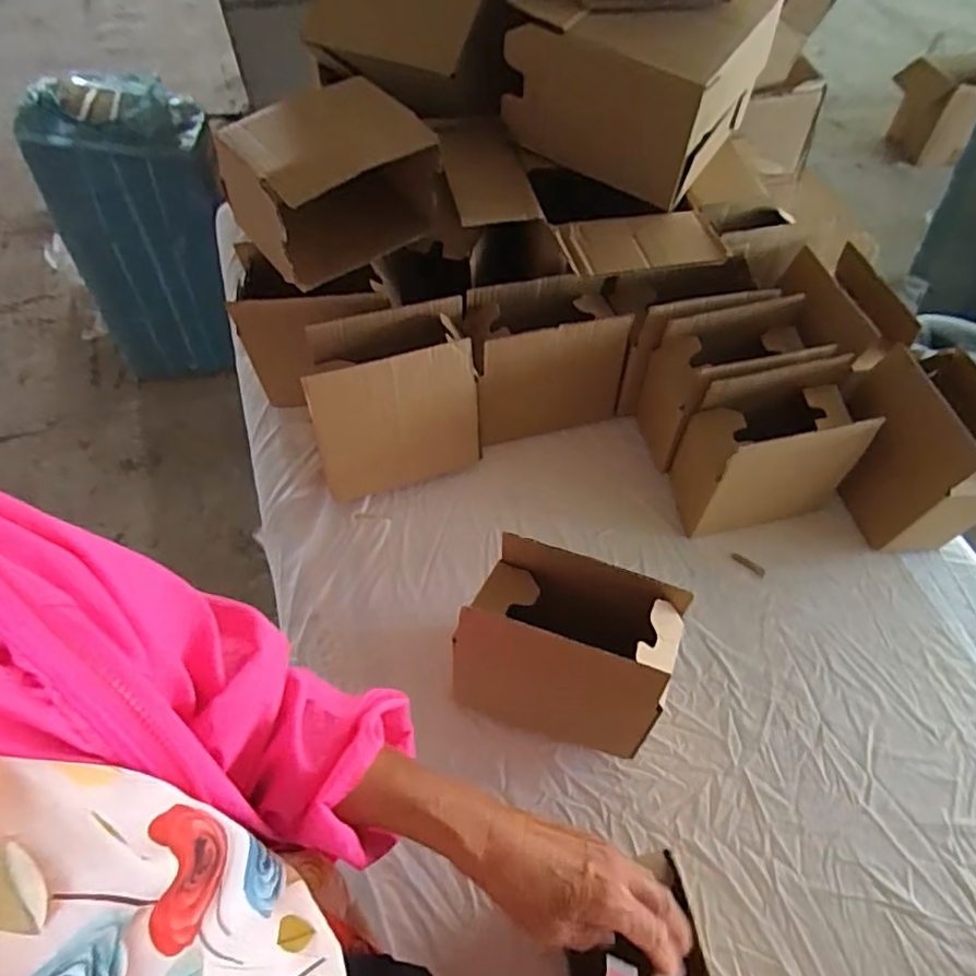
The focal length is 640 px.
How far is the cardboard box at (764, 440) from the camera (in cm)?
72.1
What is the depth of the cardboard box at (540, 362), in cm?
75.0
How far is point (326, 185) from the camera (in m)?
0.620
